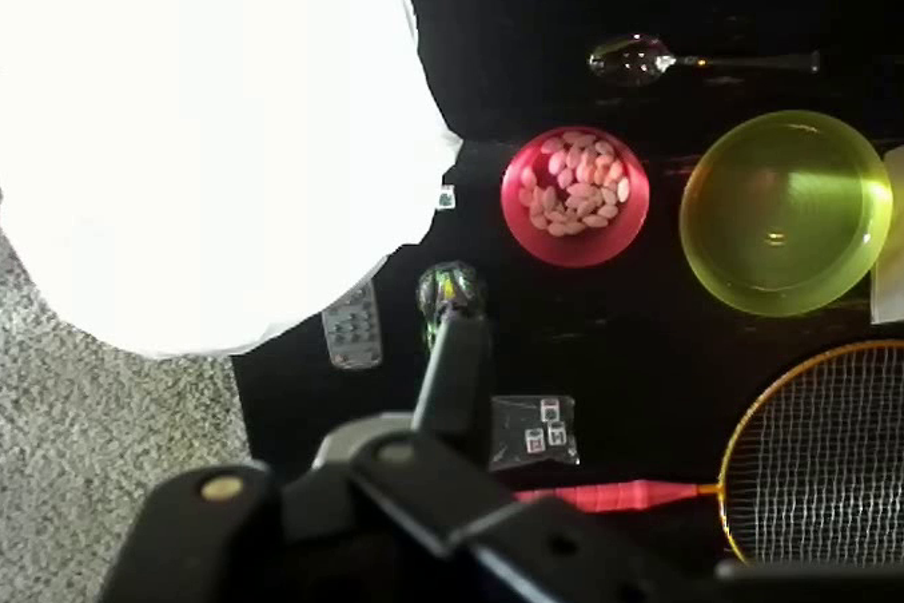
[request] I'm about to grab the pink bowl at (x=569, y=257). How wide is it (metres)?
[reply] approx. 0.127 metres
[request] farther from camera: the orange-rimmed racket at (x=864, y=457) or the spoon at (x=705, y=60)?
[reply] the orange-rimmed racket
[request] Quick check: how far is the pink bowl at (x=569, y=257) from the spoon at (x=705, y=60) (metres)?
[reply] approx. 0.201 metres
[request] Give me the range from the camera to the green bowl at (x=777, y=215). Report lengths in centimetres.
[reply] approx. 85.7 centimetres
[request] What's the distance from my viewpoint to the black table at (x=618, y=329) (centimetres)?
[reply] approx. 89.2 centimetres
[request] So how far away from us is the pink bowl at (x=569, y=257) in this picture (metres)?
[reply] approx. 0.844 metres
